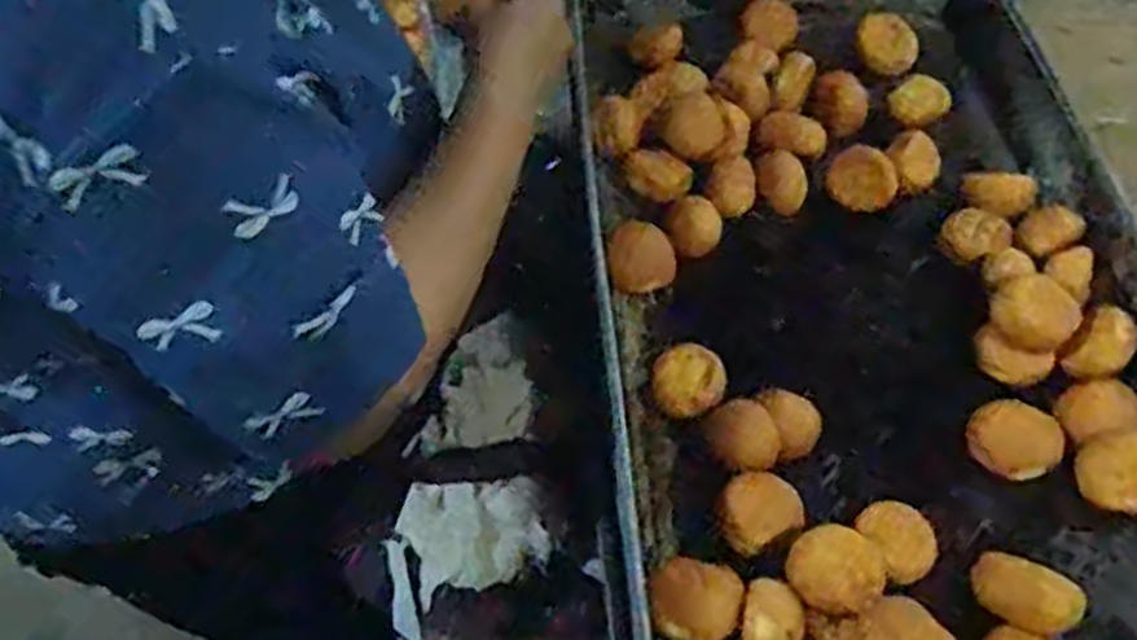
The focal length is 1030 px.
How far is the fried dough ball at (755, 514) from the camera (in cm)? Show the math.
Edge pixels: (723, 535), (798, 491)
Physical size: about 5.4 cm
Size in pixels = sqrt((798 - 723)^2 + (535 - 491)^2) = 87 px
Depth = focal length * physical size / size in pixels = 1030 * 5.4 / 87 = 63.9 cm
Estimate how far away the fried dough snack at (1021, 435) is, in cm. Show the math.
Edge pixels: (965, 440), (1065, 440)
Physical size: about 6.4 cm
Size in pixels = 1065 - 965 = 100 px
Depth = focal length * physical size / size in pixels = 1030 * 6.4 / 100 = 65.9 cm
